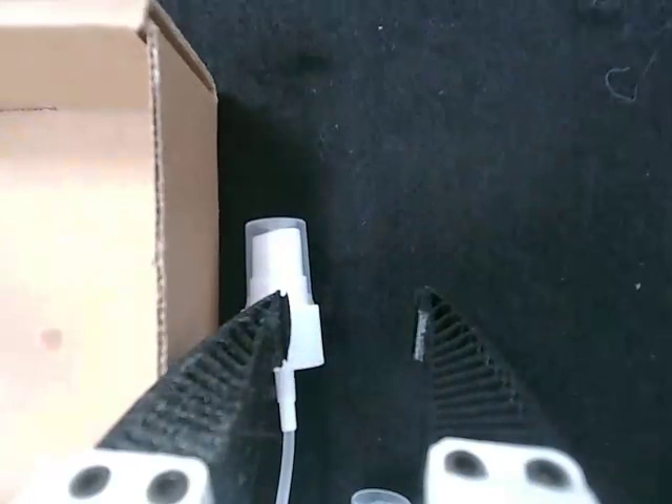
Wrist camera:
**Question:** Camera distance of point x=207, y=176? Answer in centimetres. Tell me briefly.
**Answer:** Looks like 13.4cm.

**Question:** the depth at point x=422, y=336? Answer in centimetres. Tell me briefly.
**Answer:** I'd estimate 11.5cm.

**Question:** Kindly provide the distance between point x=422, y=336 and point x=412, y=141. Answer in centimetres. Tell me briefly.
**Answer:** My estimate is 6.1cm.

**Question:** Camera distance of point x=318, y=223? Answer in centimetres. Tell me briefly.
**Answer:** Close to 14.5cm.

